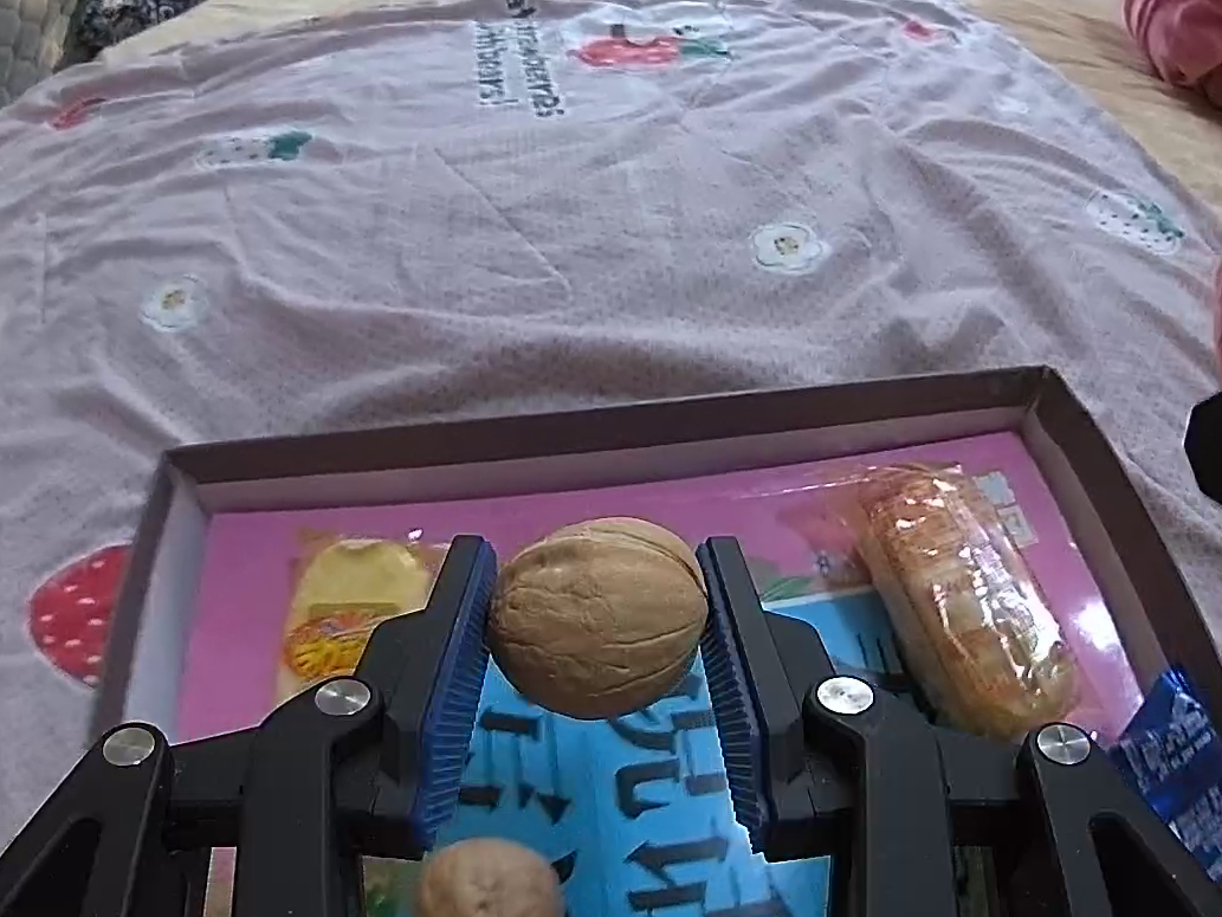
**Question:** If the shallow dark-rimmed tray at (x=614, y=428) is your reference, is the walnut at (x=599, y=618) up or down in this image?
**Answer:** down

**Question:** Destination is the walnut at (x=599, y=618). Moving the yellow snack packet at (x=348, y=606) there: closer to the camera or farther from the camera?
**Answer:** closer

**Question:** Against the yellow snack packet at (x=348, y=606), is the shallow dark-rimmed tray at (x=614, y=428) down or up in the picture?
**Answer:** up

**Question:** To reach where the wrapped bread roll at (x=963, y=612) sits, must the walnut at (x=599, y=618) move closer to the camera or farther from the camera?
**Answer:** farther

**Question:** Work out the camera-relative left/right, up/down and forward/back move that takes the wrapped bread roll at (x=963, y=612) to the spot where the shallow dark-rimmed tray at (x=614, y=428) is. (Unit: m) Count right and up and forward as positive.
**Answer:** [-0.090, 0.045, 0.054]

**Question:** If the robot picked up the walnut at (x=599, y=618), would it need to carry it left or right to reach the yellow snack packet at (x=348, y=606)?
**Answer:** left

